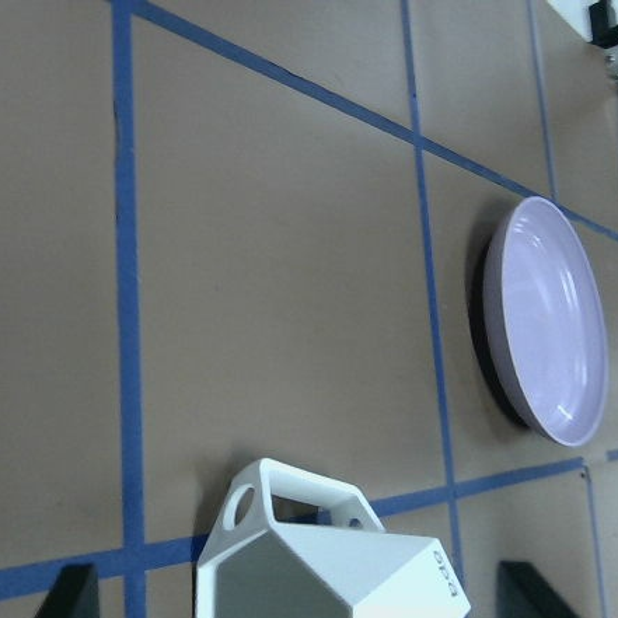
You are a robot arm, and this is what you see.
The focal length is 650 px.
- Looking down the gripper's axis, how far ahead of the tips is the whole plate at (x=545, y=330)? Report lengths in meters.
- 0.383 meters
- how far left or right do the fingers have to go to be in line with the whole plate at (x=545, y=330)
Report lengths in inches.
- right 9.2 inches
